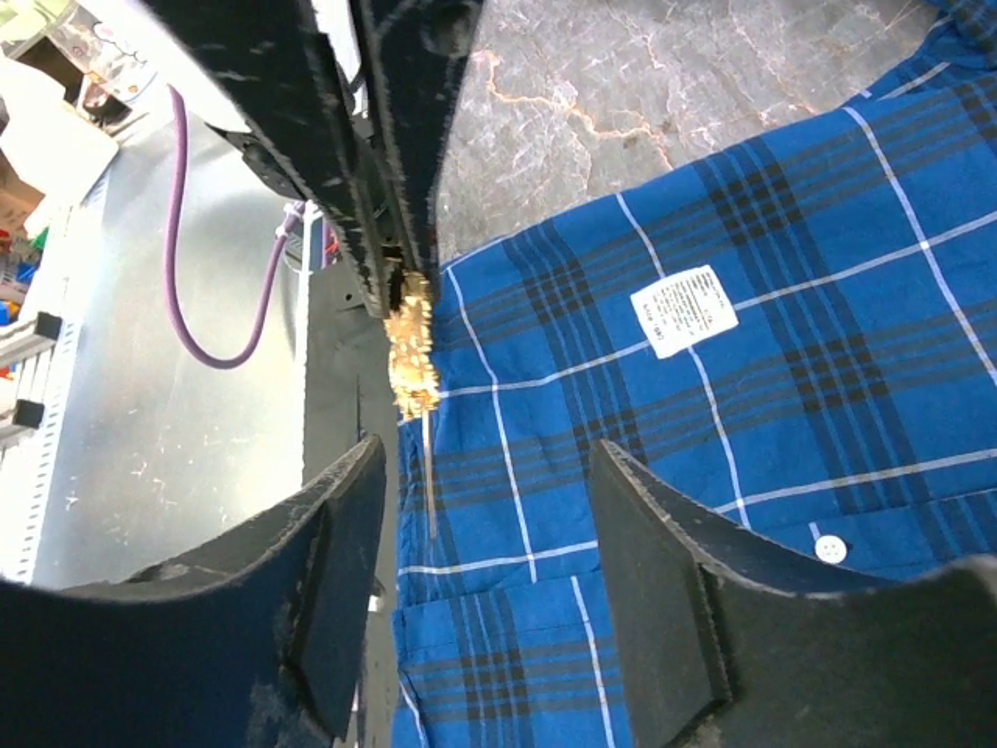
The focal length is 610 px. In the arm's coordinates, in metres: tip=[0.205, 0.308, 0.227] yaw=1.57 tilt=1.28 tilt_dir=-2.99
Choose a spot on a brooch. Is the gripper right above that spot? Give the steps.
Brooch: pixel (410, 345)
Where the gripper would land: (661, 543)
Offset right in the picture ≈ -0.010 m
Offset up in the picture ≈ 0.023 m
Picture right, in the arm's axes = (cos(yaw), sin(yaw)) = (cos(1.57), sin(1.57)) = (0.001, 1.000)
Picture up, in the arm's axes = (-sin(yaw), cos(yaw)) = (-1.000, 0.001)
Move = offset right × picture right + offset up × picture up = -0.010 × (0.001, 1.000) + 0.023 × (-1.000, 0.001) = (-0.023, -0.010) m
Target = tip + move = (0.205, 0.308) + (-0.023, -0.010) = (0.182, 0.298) m
Distance to move = √((-0.023)² + (-0.010)²) = 0.025 m
Lined up (within 0.02 m)? 0.025 ≥ 0.02, so no
